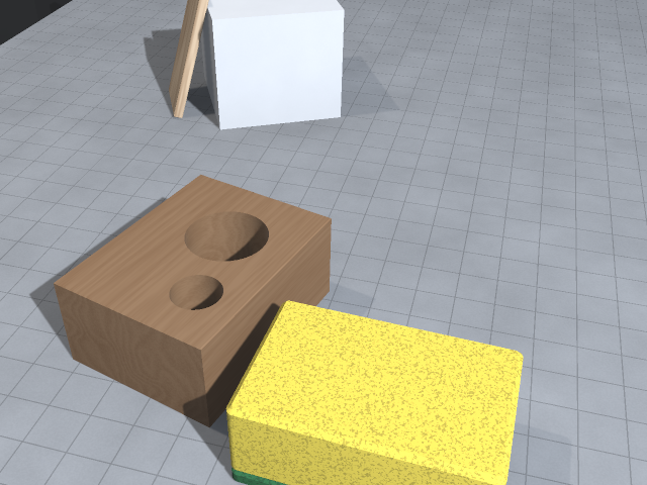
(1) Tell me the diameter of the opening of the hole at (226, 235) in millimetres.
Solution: 37
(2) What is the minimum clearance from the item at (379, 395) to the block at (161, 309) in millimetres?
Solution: 9
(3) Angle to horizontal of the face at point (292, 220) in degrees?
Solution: 0
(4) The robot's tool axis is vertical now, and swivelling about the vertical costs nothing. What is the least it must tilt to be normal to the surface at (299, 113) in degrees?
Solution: 90
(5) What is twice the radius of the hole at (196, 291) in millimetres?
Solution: 21
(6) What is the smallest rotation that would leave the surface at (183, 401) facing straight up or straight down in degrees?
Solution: 90
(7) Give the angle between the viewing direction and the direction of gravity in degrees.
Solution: 53
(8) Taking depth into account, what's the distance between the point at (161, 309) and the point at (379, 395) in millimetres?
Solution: 91
